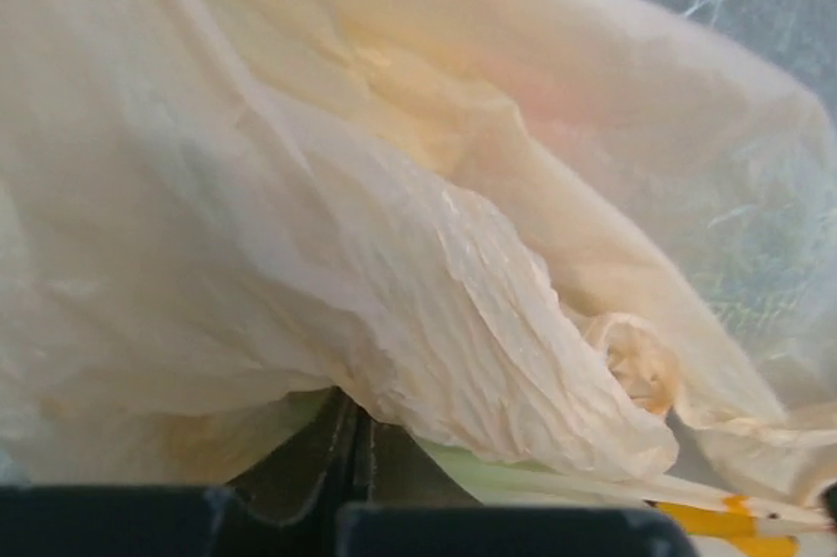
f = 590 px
[request] What's the z-distance of the plastic bag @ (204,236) from the camera? (in cm)
[reply] about 13.6 centimetres
[request] With respect to the gripper, is the plastic bag located on the left or on the right?
[reply] left
